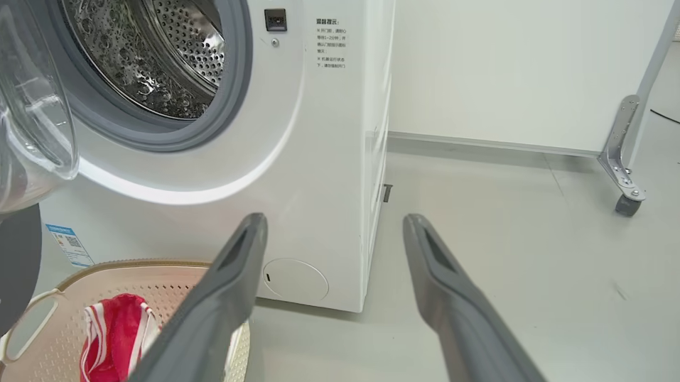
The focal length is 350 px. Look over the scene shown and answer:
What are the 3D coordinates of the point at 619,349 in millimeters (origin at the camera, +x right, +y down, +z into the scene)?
(425, 242, 545)

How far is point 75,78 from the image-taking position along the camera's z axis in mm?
444

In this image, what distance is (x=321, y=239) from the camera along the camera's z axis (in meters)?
0.47

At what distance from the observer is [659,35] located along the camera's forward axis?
2.374ft

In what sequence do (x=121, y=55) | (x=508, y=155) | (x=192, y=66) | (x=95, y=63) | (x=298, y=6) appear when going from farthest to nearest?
(x=508, y=155) > (x=192, y=66) > (x=121, y=55) > (x=95, y=63) > (x=298, y=6)

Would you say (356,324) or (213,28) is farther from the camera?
(213,28)

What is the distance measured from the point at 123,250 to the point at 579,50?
992 mm

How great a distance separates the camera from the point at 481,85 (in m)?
0.87

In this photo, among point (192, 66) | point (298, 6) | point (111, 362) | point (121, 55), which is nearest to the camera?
point (298, 6)

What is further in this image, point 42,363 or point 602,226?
point 602,226

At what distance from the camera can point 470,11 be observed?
0.77 m

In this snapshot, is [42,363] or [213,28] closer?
[42,363]

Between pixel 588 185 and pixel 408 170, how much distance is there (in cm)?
44.5

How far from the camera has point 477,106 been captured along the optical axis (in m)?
0.90

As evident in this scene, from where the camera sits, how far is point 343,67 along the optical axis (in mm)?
333

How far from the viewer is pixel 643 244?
0.74 m

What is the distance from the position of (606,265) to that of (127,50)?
3.289 ft

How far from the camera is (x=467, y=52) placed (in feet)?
2.71

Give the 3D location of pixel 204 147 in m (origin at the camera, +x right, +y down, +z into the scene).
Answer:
(-0.173, -0.056, 0.441)

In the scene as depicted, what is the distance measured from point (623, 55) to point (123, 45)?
1.02 meters

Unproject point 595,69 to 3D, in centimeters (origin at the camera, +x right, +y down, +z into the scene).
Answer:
(56.0, -26.7, 79.0)

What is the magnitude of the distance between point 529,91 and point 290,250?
2.311 ft

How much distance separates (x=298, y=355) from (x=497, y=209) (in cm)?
56.1
